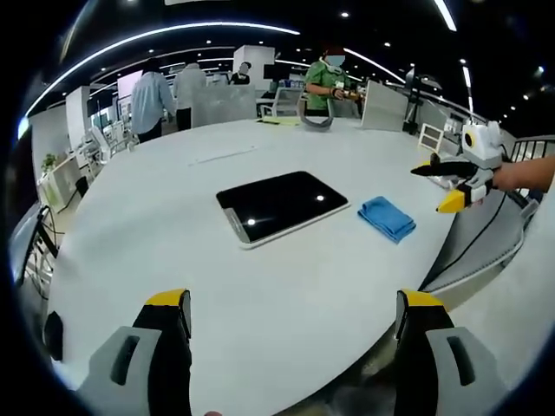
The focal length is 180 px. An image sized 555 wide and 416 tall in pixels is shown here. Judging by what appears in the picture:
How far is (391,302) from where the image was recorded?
0.636ft

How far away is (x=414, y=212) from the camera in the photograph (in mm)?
359

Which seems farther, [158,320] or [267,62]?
[267,62]

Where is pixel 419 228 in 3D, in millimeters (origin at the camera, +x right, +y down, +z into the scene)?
(277, 34, 315)

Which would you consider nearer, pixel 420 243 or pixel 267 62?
pixel 420 243

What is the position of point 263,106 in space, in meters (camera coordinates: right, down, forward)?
(-0.402, -1.721, 2.613)

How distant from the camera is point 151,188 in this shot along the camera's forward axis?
14.81 inches

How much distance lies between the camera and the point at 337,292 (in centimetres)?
21.0

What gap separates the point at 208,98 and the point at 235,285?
3.900 feet

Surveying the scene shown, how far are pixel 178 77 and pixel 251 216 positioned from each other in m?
2.24

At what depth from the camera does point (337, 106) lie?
142.6 centimetres

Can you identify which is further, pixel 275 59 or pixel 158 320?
pixel 275 59

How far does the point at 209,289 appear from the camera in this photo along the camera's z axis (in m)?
0.20

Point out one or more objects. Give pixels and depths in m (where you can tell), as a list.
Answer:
- dark rectangular mirror [279,205]
- folded blue cleaning cloth [388,217]: 0.321 m
- cable [479,239]
- white round table [173,260]: 0.226 m

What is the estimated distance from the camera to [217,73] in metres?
4.46

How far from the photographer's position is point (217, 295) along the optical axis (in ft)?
0.64

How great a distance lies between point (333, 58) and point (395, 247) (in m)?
1.74

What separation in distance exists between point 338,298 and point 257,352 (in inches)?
4.56
